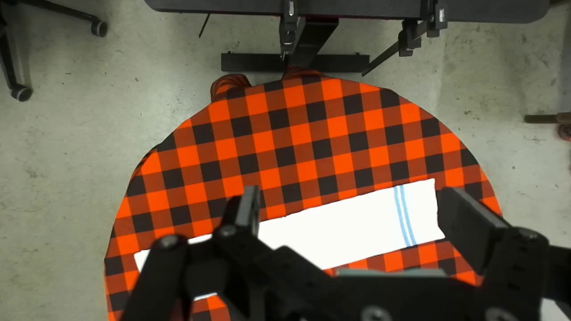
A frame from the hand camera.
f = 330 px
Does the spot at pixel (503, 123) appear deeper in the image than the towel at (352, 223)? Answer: yep
